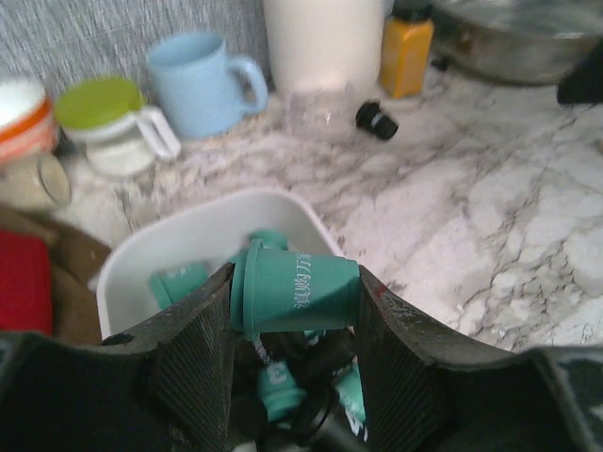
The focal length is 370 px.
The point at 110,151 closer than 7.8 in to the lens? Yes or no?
No

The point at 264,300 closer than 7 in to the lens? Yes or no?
Yes

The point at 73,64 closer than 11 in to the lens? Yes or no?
No

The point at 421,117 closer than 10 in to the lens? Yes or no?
No

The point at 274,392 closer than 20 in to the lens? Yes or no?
Yes

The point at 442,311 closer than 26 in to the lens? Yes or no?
Yes

